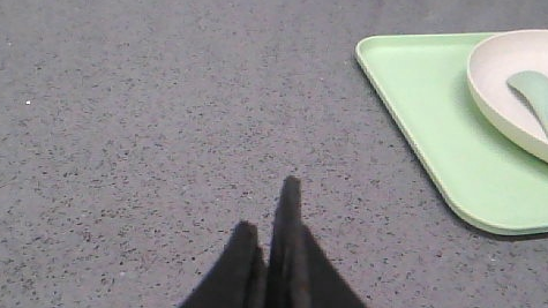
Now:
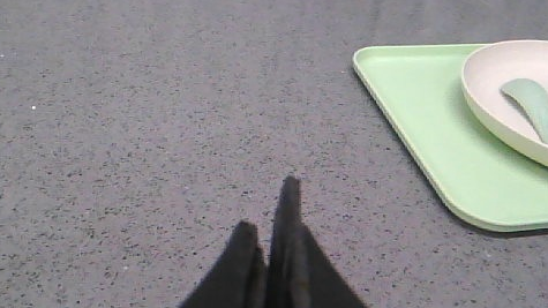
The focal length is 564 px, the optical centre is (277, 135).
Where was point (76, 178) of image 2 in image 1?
[72, 178]
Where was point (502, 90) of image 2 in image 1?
[509, 84]
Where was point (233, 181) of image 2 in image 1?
[233, 181]
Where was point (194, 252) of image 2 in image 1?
[192, 256]
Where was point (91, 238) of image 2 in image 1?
[88, 242]
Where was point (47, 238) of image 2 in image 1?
[43, 242]
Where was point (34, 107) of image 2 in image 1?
[28, 102]
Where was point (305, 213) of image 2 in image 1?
[306, 215]
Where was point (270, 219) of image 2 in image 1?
[270, 222]
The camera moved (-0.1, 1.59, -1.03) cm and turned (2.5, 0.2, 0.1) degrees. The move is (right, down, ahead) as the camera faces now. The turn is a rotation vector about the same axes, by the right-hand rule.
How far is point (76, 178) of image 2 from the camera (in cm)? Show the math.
Same point in image 1: (72, 178)
Lens distortion: small
Corrected for the turn = (72, 178) rotated by (-2.5, -0.2, -0.1) degrees = (69, 203)
Shift in y = 203 − 178 = 25 px
Pixels from centre = 203 − 135 = 68 px
Depth = (focal length × move down − pixels from centre × move ahead) / shift = (564 × 1.59 − 68 × (-1.03)) / 25 = (896.76 − (-70.04)) / 25 = 966.8 / 25 = 38.7 cm
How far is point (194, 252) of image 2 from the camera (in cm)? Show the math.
Same point in image 1: (192, 256)
Lens distortion: small
Corrected for the turn = (192, 256) rotated by (-2.5, -0.2, -0.1) degrees = (189, 282)
Shift in y = 282 − 252 = 30 px
Pixels from centre = 282 − 135 = 147 px
Depth = (focal length × move down − pixels from centre × move ahead) / shift = (564 × 1.59 − 147 × (-1.03)) / 30 = (896.76 − (-151.41)) / 30 = 1048.17 / 30 = 34.9 cm
